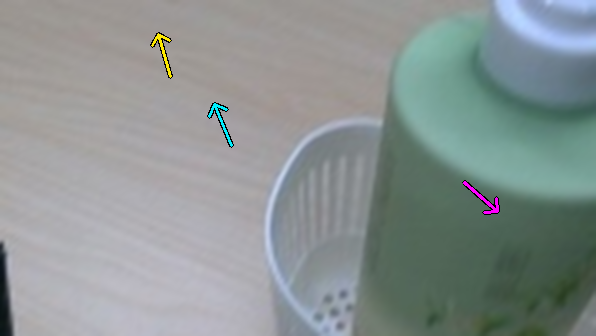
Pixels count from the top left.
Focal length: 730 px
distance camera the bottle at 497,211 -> 182 millimetres
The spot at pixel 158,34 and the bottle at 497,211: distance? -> 384 millimetres
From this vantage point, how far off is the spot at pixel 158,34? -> 520 millimetres
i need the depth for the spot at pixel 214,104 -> 469 millimetres
